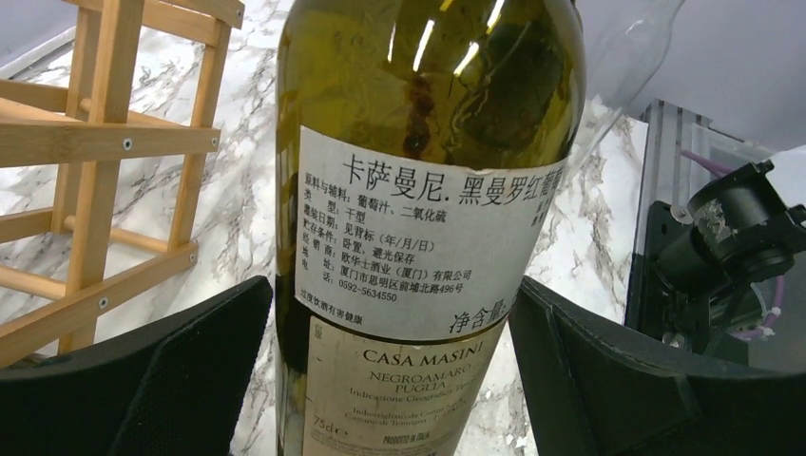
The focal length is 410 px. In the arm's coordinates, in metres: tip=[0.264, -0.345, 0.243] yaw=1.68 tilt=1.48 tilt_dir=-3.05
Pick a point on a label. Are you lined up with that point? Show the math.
Label: at (418, 230)
Spot straight below the gripper: (386, 284)
Error right in the picture ≈ 0.000 m
Error up in the picture ≈ -0.022 m (measured in the arm's xy plane; from this camera angle, the point appears above the landing spot)
Picture right, in the arm's axes = (cos(yaw), sin(yaw)) = (cos(1.68), sin(1.68)) = (-0.109, 0.994)
Picture up, in the arm's axes = (-sin(yaw), cos(yaw)) = (-0.994, -0.109)
Move = error right * picture right + error up * picture up = 0.000 * (-0.109, 0.994) + (-0.022) * (-0.994, -0.109) = (0.022, 0.002) m
Goal = tip + move = (0.264, -0.345) + (0.022, 0.002) = (0.286, -0.343) m
Distance to move = sqrt(0.022^2 + 0.002^2) = 0.022 m
Lined up (within 0.02 m)? 0.022 >= 0.02, so no
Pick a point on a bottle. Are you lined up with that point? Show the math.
Bottle: at (431, 85)
Spot straight below the gripper: (386, 284)
Error right in the picture ≈ -0.001 m
Error up in the picture ≈ -0.007 m (measured in the arm's xy plane; from this camera angle, the point appears above the landing spot)
Picture right, in the arm's axes = (cos(yaw), sin(yaw)) = (cos(1.68), sin(1.68)) = (-0.109, 0.994)
Picture up, in the arm's axes = (-sin(yaw), cos(yaw)) = (-0.994, -0.109)
Move = error right * picture right + error up * picture up = -0.001 * (-0.109, 0.994) + (-0.007) * (-0.994, -0.109) = (0.007, 0.000) m
Goal = tip + move = (0.264, -0.345) + (0.007, 0.000) = (0.271, -0.345) m
Distance to move = sqrt(0.007^2 + 0.000^2) = 0.007 m
Lined up (within 0.02 m)? 0.007 < 0.02, so yes
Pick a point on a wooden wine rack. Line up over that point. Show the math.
Wooden wine rack: at (82, 140)
Spot straight below the gripper: (386, 284)
Error right in the picture ≈ -0.157 m
Error up in the picture ≈ 0.093 m
Picture right, in the arm's axes = (cos(yaw), sin(yaw)) = (cos(1.68), sin(1.68)) = (-0.109, 0.994)
Picture up, in the arm's axes = (-sin(yaw), cos(yaw)) = (-0.994, -0.109)
Move = error right * picture right + error up * picture up = -0.157 * (-0.109, 0.994) + 0.093 * (-0.994, -0.109) = (-0.075, -0.166) m
Goal = tip + move = (0.264, -0.345) + (-0.075, -0.166) = (0.189, -0.511) m
Distance to move = sqrt((-0.075)^2 + (-0.166)^2) = 0.182 m
Lined up before moving (within 0.02 m)? 0.182 >= 0.02, so no
